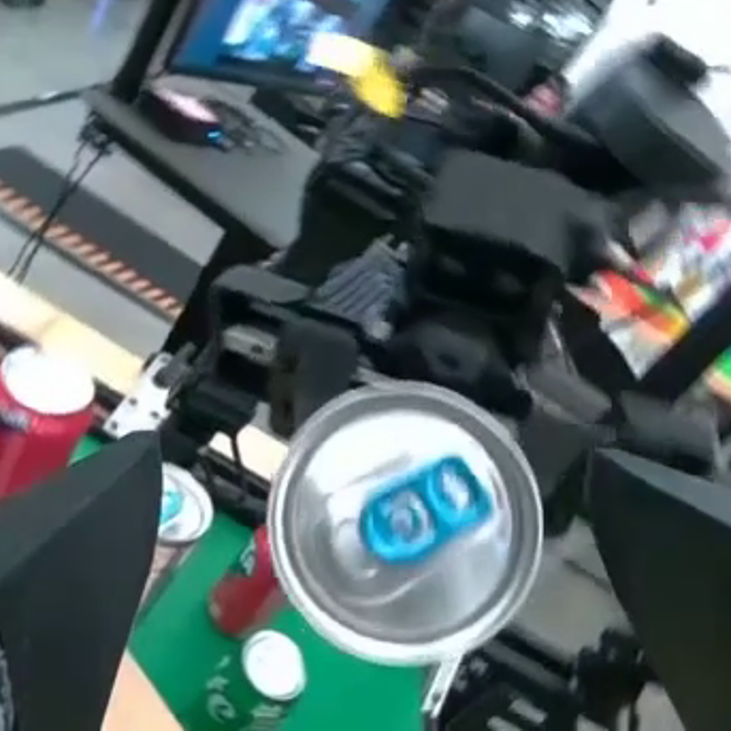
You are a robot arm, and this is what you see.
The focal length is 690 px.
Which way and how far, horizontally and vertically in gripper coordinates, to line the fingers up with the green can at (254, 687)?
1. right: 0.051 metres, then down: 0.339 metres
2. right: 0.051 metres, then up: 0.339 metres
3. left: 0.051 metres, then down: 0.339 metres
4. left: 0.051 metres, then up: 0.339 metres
3

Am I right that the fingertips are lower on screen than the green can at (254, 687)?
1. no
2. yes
1

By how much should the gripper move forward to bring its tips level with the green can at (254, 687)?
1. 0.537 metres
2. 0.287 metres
2

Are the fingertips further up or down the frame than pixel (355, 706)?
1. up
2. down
1

